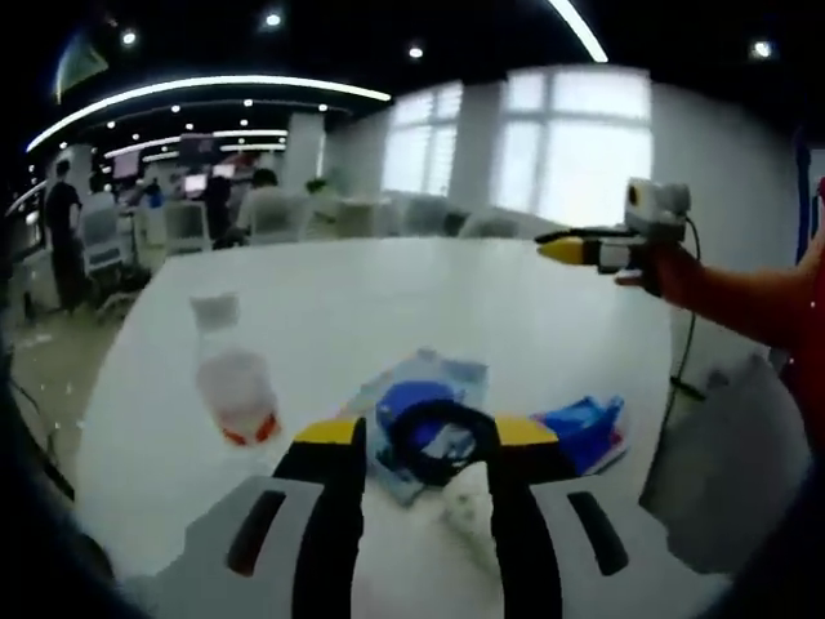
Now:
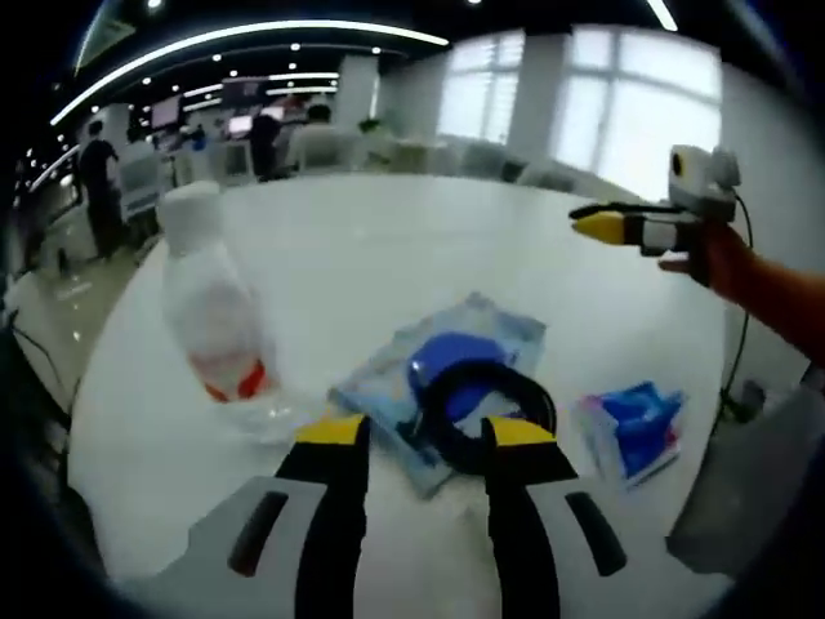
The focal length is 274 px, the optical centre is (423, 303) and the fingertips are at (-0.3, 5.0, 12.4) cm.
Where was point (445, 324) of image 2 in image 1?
[402, 374]
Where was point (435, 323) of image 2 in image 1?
[393, 374]
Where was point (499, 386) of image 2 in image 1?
[452, 419]
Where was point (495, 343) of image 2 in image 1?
[445, 386]
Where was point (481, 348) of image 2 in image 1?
[433, 391]
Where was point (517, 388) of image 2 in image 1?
[467, 420]
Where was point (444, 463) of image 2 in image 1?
[416, 480]
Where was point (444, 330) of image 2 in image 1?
[402, 380]
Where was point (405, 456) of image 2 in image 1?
[384, 476]
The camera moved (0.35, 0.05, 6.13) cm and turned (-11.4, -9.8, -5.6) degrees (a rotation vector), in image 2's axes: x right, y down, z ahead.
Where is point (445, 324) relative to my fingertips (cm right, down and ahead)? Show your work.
Same point in image 1: (402, 374)
Lens distortion: small
Corrected for the turn = (402, 374) rotated by (11.4, 9.8, 5.6) degrees = (445, 318)
Shift in y = 318 − 324 = -6 px, too small to triangulate
Depth ≈ 28.0 cm
Right of the camera = (x − centre x) × depth ÷ focal length = (445 − 423) × 28.0 ÷ 274 = 2.2 cm
Down from the camera = (y − centre y) × depth ÷ focal length = (324 − 303) × 28.0 ÷ 274 = 2.1 cm
Offset = (right, down, depth) − fingertips = (2.2, 2.1, 28.0) − (-0.3, 5.0, 12.4) = (2.5, -2.9, 15.6) cm
Between the fingers? no
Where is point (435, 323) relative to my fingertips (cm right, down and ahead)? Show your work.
Same point in image 1: (393, 374)
Lens distortion: small
Corrected for the turn = (393, 374) rotated by (11.4, 9.8, 5.6) degrees = (436, 317)
Shift in y = 317 − 323 = -6 px, too small to triangulate
Depth ≈ 28.0 cm
Right of the camera = (x − centre x) × depth ÷ focal length = (435 − 423) × 28.0 ÷ 274 = 1.2 cm
Down from the camera = (y − centre y) × depth ÷ focal length = (323 − 303) × 28.0 ÷ 274 = 2.0 cm
Offset = (right, down, depth) − fingertips = (1.2, 2.0, 28.0) − (-0.3, 5.0, 12.4) = (1.5, -3.0, 15.6) cm
Between the fingers? no
